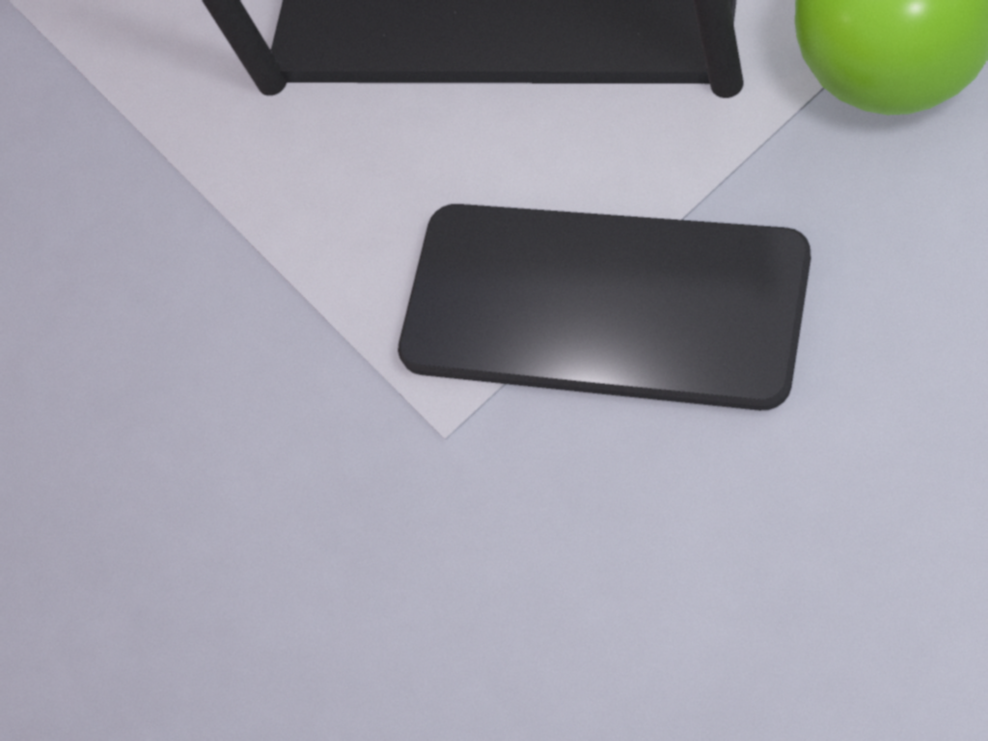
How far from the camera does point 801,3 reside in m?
0.637

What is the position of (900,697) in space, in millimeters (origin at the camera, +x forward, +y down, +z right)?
(577, 112, 140)

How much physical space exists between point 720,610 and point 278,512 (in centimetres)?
17.8

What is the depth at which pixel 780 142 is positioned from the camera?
0.676 meters

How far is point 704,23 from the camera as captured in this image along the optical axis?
0.643 m

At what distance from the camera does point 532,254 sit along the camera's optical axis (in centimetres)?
67.0

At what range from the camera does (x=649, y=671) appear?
601 millimetres

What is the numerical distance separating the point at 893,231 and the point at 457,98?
0.638ft

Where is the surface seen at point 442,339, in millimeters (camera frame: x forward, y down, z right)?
(664, -12, -20)

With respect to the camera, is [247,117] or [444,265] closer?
[444,265]

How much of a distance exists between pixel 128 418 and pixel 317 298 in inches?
3.65

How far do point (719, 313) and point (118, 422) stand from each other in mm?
252

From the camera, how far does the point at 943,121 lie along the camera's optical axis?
2.176ft

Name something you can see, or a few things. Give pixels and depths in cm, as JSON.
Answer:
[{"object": "phone", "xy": [609, 305], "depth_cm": 65.3}]

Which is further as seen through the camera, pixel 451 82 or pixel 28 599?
pixel 451 82

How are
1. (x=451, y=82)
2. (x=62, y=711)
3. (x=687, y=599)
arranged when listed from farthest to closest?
(x=451, y=82) → (x=62, y=711) → (x=687, y=599)

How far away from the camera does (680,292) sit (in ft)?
2.125

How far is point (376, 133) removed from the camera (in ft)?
2.366
